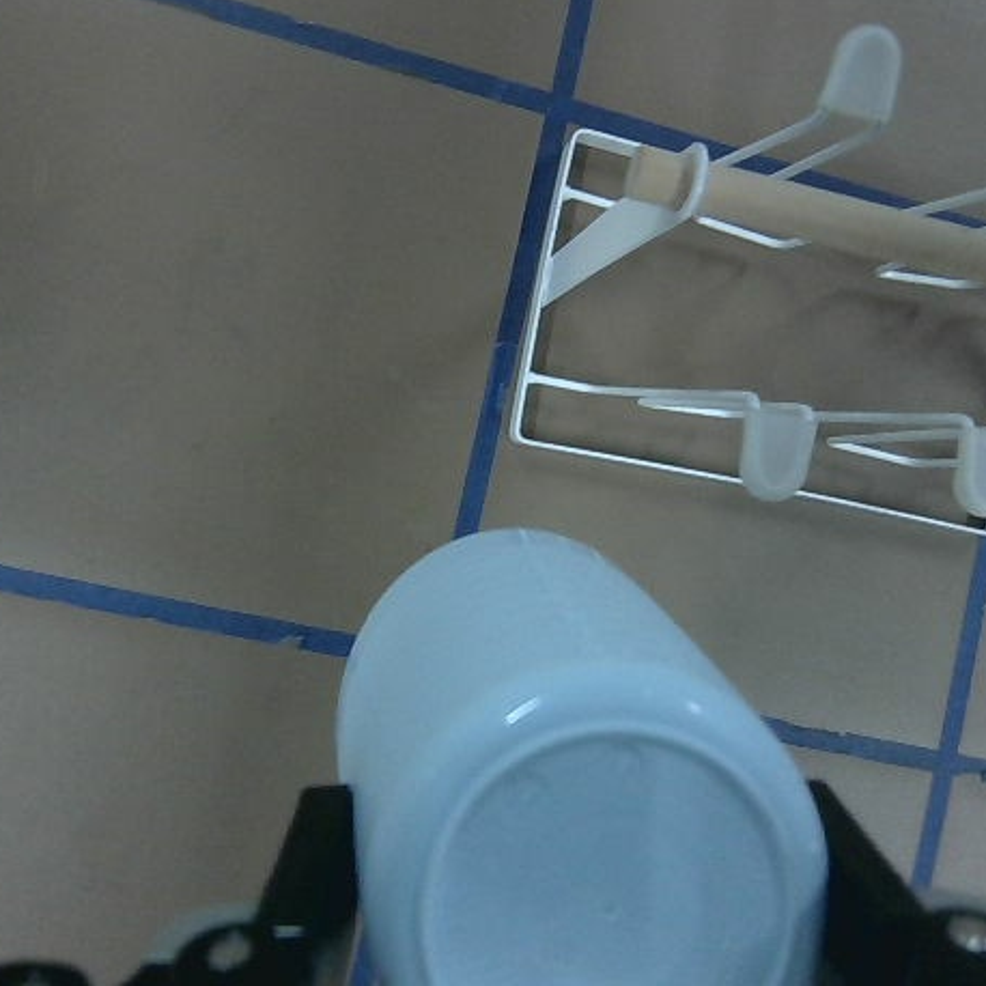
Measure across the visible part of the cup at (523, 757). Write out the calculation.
True span: about 7.3 cm
Edge pixels: (336, 757), (791, 757)
Span in pixels = 791 - 336 = 455 px
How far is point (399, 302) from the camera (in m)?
0.41
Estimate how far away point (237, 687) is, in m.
0.41
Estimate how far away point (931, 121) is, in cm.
44.8
